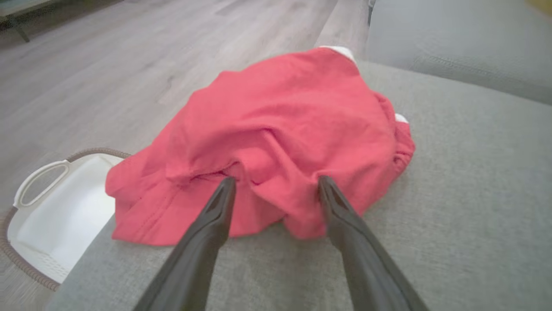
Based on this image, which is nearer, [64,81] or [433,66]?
[433,66]

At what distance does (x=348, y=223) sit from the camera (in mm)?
76

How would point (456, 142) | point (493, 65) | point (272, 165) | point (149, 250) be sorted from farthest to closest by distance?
point (493, 65) → point (456, 142) → point (149, 250) → point (272, 165)

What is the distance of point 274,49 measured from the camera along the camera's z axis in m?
1.097

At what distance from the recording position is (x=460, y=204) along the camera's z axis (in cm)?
14.4

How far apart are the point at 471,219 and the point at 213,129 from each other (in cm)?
17.8

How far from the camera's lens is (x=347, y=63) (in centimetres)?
16.8

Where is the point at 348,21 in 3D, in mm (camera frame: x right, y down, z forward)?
(502, -990, 1428)

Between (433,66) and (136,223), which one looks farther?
(433,66)

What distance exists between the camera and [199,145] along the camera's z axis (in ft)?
0.402

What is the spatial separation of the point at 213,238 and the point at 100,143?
79.0cm

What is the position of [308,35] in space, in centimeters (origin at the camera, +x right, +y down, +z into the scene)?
(19.2, -76.7, 123.5)

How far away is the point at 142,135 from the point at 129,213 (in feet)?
2.135

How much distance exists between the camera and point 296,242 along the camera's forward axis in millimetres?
129

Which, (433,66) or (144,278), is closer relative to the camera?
(144,278)

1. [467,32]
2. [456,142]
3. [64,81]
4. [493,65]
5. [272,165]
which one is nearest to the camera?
[272,165]

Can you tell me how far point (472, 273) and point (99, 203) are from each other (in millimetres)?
580

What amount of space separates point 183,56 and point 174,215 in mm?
1104

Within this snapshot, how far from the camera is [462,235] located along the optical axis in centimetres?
13.1

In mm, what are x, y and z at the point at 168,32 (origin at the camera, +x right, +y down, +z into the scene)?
(-614, -761, 1177)

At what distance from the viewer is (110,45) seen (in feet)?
3.478

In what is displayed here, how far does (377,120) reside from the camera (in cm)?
12.9

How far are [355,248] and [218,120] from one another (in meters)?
0.095
